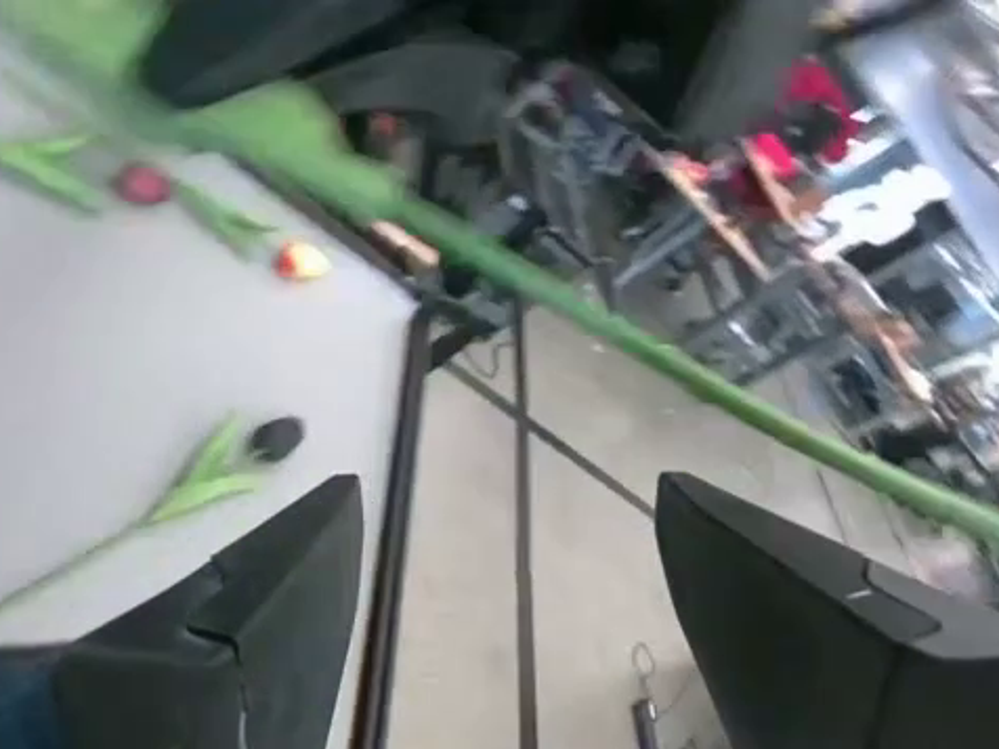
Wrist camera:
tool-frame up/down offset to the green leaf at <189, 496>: down 198 mm
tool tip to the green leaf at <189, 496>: 438 mm
